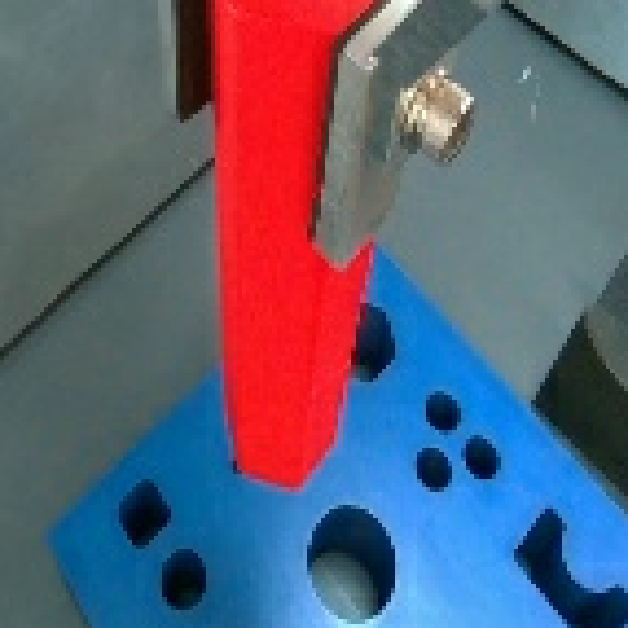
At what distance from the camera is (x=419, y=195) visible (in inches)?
20.17

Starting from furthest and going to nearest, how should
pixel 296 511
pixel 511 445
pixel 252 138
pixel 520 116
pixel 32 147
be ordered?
1. pixel 520 116
2. pixel 32 147
3. pixel 511 445
4. pixel 296 511
5. pixel 252 138

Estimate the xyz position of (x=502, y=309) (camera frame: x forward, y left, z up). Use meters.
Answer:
(0.476, -0.124, 0.003)

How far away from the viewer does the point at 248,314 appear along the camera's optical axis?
17.9 cm

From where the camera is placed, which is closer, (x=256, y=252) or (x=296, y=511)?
(x=256, y=252)

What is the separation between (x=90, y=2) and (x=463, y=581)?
0.34 metres

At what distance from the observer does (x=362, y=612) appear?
0.38m

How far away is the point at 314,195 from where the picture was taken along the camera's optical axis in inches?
5.68

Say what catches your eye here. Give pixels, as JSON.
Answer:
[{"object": "blue block", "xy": [199, 599]}]

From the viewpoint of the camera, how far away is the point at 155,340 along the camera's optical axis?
0.44 meters

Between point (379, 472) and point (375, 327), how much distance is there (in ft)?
0.26

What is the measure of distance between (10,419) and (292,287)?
0.30 m

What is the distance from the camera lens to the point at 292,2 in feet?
0.40

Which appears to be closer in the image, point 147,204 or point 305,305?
point 305,305

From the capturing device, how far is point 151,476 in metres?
0.35

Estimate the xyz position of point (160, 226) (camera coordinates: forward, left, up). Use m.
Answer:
(0.479, 0.109, 0.047)

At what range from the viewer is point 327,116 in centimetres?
13.0

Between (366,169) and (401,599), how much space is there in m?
0.24
